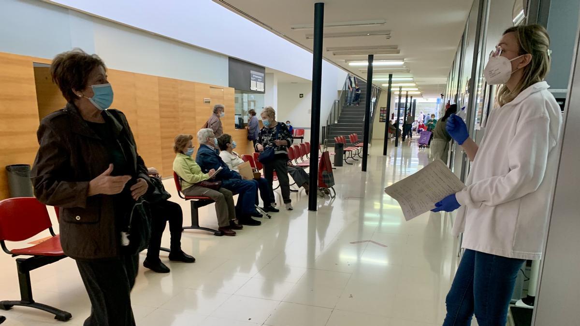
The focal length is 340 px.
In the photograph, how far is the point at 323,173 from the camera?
619 centimetres

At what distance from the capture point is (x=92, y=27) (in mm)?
6555

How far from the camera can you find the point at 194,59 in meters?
9.32

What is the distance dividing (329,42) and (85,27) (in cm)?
488

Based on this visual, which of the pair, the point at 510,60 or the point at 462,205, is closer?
the point at 510,60

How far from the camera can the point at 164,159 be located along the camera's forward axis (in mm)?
8078

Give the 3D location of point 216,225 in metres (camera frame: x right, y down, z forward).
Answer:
(-1.03, 0.88, 4.75)

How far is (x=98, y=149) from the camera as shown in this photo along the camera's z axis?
1599mm

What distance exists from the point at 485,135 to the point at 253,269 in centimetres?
251

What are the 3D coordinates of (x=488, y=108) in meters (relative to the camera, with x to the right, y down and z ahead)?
(1.61, -0.44, 2.76)

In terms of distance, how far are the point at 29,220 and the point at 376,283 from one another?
9.64 ft

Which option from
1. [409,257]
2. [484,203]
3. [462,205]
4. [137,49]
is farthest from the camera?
[137,49]

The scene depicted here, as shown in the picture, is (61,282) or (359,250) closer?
(61,282)

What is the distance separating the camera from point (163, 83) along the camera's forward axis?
7984 mm

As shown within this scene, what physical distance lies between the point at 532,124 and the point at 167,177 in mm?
7973

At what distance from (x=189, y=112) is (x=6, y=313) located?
22.0 feet

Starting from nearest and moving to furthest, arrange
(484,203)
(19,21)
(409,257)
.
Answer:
(484,203)
(409,257)
(19,21)

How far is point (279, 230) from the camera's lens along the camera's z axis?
4.55 metres

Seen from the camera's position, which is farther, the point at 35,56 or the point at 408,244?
the point at 35,56

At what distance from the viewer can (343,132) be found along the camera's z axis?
57.7ft

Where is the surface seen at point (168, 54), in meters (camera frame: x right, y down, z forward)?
(-3.02, -2.70, 8.45)

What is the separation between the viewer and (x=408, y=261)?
3580mm

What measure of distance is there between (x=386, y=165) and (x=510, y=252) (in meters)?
9.43
